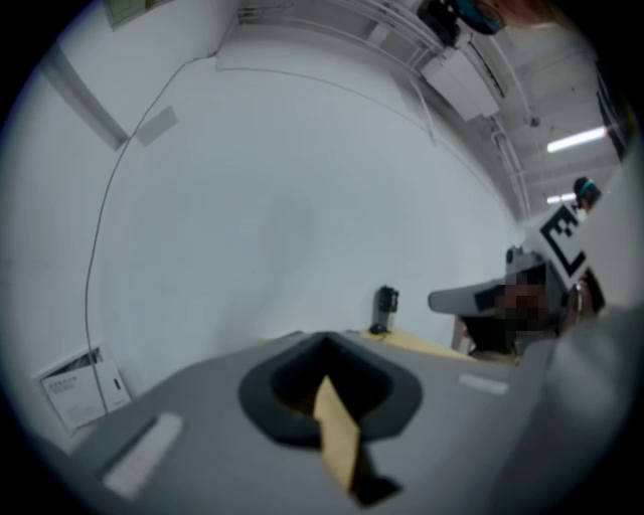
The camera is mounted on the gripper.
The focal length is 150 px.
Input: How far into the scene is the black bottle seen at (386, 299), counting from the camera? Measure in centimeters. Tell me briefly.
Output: It's 58.1 cm away.
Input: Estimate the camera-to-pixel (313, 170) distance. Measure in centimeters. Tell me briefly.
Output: The camera is 56.7 cm from pixel (313, 170).
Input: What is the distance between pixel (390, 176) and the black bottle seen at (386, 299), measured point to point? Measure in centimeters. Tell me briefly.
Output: About 61.5 cm.
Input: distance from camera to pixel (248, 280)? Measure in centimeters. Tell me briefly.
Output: Looks like 47.9 cm.
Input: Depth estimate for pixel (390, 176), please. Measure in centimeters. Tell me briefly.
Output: About 70.1 cm.
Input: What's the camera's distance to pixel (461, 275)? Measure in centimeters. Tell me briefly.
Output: The camera is 92.4 cm from pixel (461, 275).
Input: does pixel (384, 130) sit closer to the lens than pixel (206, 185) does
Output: nope
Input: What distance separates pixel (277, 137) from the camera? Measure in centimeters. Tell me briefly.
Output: Roughly 52.0 cm.
